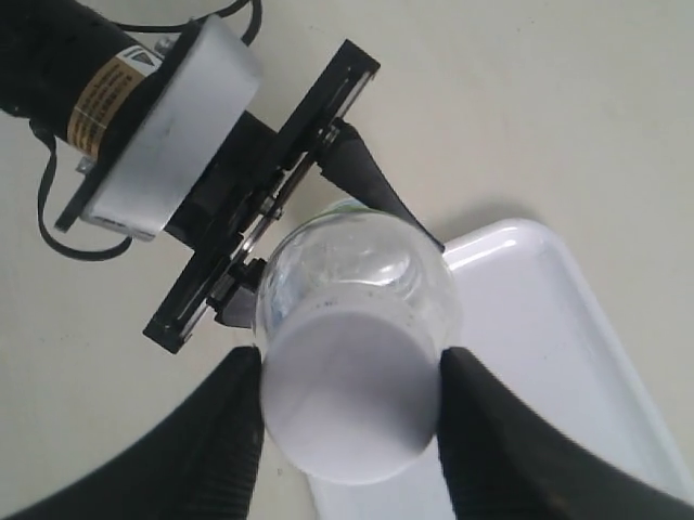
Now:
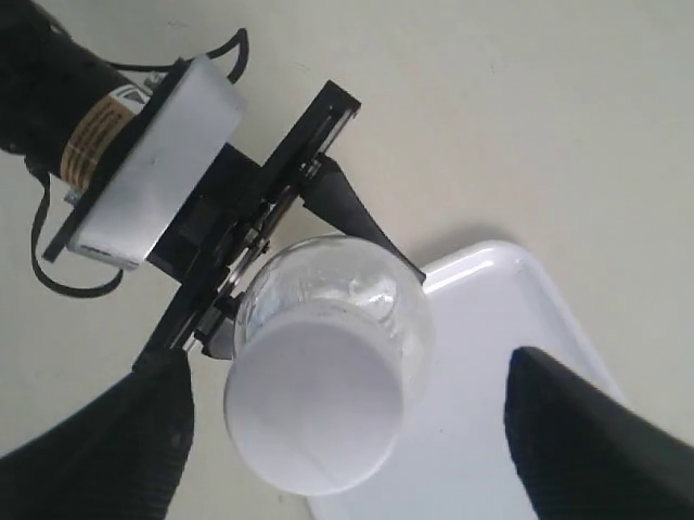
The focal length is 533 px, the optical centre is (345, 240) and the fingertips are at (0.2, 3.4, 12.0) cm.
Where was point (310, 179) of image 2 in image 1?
[328, 146]
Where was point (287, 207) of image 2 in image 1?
[303, 174]
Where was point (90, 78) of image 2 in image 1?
[95, 39]
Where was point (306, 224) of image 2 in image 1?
[319, 195]
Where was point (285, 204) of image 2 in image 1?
[301, 171]
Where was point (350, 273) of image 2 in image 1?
[375, 251]
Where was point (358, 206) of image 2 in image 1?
[377, 175]
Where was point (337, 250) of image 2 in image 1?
[361, 227]
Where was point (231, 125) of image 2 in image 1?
[249, 92]
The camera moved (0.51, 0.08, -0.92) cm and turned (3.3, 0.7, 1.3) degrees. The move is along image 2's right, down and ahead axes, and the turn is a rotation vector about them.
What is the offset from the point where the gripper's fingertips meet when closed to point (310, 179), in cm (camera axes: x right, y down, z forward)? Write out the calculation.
In image 1: (328, 146)
Lens distortion: small
Without the rotation = (328, 146) rotated by (-3.3, -0.7, -1.3) degrees = (320, 178)
Parallax in x = 320 - 310 = 10 px
Pixels from centre = 320 - 345 = -25 px
Depth = (focal length · move right - pixels from centre · move ahead) / parallax = (533 · 0.51 - (-25) · (-0.92)) / 10 = (271.83 - 23) / 10 = 248.83 / 10 = 24.9 cm
Right of the camera = (x - centre x) · depth / focal length = (310 - 345) · 24.9 / 533 = -1.6 cm
Down from the camera = (y - centre y) · depth / focal length = (179 - 240) · 24.9 / 533 = -2.8 cm
Offset = (right, down, depth) - fingertips = (-1.6, -2.8, 24.9) - (0.2, 3.4, 12.0) = (-1.8, -6.2, 12.9) cm
Between the fingers? no
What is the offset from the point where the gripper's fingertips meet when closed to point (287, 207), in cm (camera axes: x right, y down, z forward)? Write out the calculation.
In image 1: (303, 174)
Lens distortion: small, but the parallax is too slight for a reliable depth
Depth by eye ≈ 25.1 cm
Right of the camera = (x - centre x) · depth / focal length = (287 - 345) · 25.1 / 533 = -2.7 cm
Down from the camera = (y - centre y) · depth / focal length = (207 - 240) · 25.1 / 533 = -1.6 cm
Offset = (right, down, depth) - fingertips = (-2.7, -1.6, 25.1) - (0.2, 3.4, 12.0) = (-2.9, -5.0, 13.1) cm
Between the fingers? no
